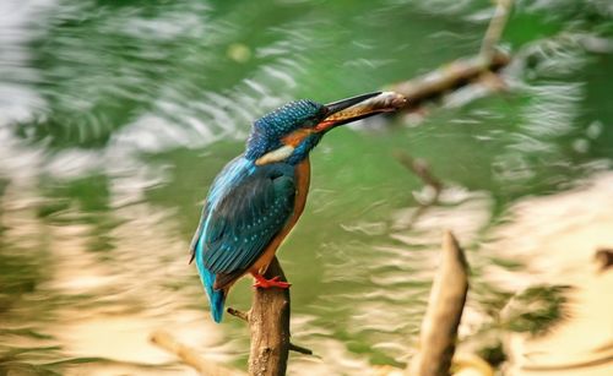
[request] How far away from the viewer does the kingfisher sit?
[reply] 73.3 cm
